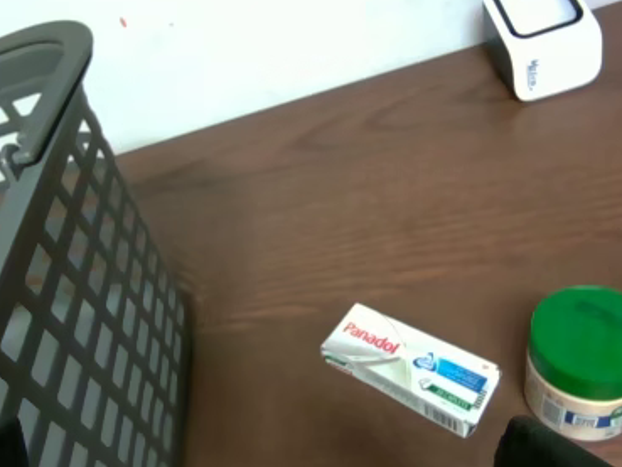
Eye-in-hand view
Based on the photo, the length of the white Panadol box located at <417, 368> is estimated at 4.7 inches.
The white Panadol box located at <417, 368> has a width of 2.0 inches.
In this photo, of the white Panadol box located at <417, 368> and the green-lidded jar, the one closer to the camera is the green-lidded jar.
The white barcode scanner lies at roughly 21.2 inches from the camera.
